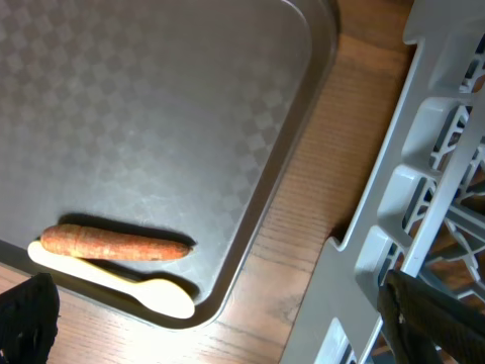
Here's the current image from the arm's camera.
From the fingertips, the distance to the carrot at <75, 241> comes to 8.2 in.
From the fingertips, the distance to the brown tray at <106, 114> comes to 8.3 in.
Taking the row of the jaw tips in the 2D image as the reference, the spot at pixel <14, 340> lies below it.
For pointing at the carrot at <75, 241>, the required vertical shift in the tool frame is down.
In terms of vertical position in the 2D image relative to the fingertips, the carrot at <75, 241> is further up.
